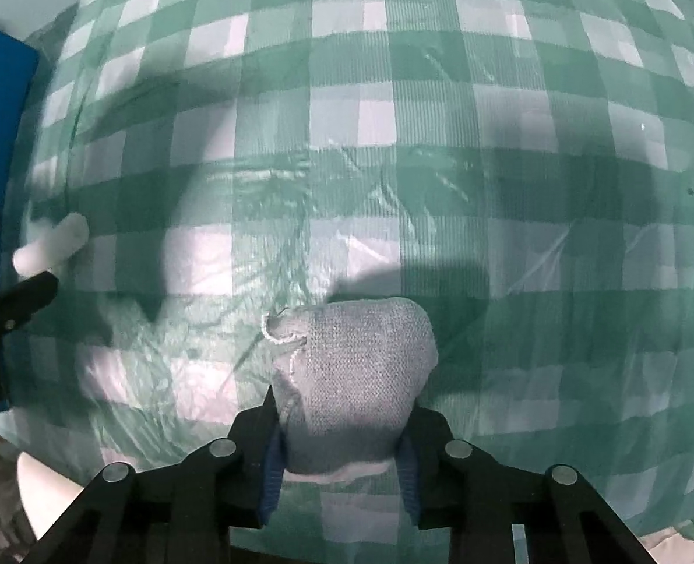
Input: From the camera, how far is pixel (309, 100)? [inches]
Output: 4.9 inches
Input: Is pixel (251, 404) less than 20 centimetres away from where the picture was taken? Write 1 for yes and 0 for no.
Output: 1
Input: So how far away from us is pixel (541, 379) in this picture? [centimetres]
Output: 11.0 centimetres
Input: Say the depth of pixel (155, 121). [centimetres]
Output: 13.7 centimetres
